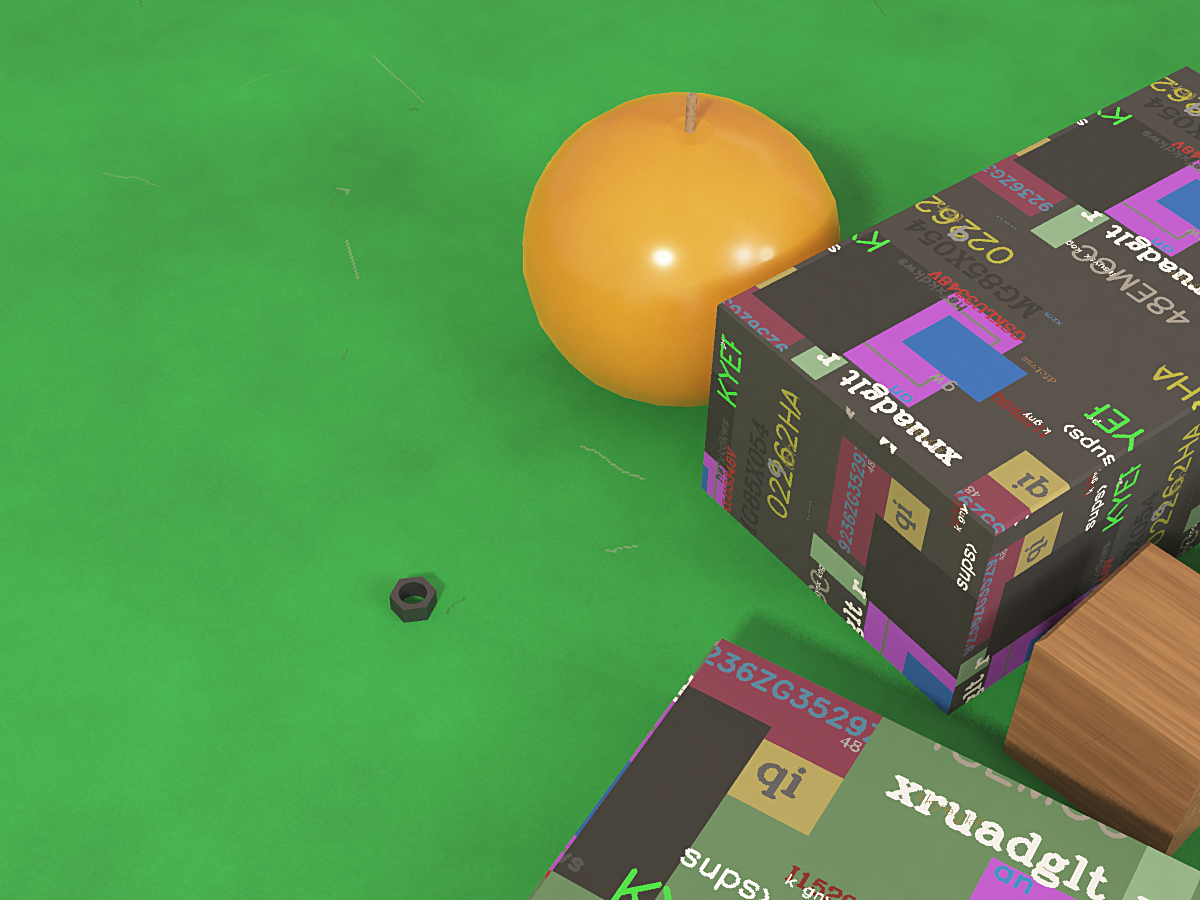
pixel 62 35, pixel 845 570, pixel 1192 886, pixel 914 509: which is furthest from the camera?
pixel 62 35

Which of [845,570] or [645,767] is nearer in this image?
[645,767]

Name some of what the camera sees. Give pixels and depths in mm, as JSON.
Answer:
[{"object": "box", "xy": [979, 396], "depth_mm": 401}]

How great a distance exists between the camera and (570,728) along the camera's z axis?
0.414 metres

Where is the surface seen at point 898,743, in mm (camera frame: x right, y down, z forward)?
(62, 61, 381)

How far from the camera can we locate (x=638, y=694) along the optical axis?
42.1 centimetres

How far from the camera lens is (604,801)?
0.370 meters

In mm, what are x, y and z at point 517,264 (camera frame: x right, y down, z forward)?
(-24, -53, 526)

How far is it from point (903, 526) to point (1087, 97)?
24.8cm

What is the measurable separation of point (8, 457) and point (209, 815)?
0.411 ft

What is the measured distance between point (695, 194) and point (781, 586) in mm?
96

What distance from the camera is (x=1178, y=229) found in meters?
0.443

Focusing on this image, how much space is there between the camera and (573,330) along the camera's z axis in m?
0.452

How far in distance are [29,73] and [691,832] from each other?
0.357 meters

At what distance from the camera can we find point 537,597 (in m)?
0.441

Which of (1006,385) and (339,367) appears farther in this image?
(339,367)

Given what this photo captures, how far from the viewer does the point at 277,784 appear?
0.402m

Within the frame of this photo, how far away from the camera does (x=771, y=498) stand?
0.440 metres
